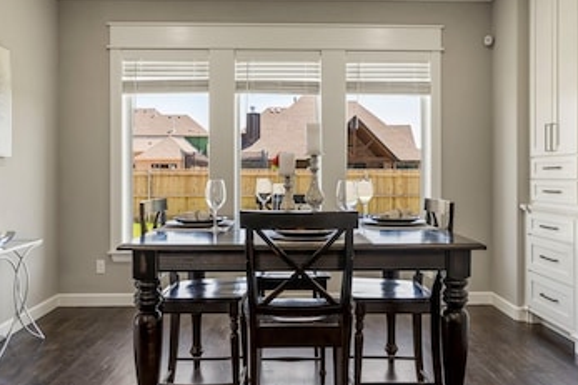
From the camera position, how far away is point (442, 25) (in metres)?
4.92

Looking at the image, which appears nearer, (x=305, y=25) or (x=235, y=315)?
(x=235, y=315)

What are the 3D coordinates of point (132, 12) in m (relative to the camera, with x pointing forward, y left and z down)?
(4.88, 1.36, -1.57)

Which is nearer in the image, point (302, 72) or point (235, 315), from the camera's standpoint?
point (235, 315)

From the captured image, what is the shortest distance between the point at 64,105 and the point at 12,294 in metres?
1.67

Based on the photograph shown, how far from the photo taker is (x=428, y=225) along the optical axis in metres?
3.06

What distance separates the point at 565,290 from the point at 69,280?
13.0 ft

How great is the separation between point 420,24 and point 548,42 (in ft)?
3.92

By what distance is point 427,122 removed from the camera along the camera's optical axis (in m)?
5.01

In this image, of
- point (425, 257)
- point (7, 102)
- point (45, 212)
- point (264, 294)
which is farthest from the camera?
point (45, 212)

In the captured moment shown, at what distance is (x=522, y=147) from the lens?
175 inches

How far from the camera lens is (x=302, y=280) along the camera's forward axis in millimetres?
2178

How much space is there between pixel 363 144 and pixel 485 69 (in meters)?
1.27

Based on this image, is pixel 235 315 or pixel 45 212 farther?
pixel 45 212

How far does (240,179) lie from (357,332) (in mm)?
2646

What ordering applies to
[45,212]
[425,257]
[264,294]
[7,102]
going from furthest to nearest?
[45,212], [7,102], [264,294], [425,257]

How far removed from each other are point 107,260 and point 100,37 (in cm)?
194

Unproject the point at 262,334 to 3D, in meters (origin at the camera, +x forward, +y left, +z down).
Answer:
(2.06, 0.10, 0.51)

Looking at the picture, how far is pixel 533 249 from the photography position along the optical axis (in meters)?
4.25

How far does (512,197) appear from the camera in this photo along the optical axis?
454 cm

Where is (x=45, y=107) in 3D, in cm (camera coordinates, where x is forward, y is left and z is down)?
(467, 200, -70)

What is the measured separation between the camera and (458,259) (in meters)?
2.23

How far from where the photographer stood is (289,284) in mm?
2174
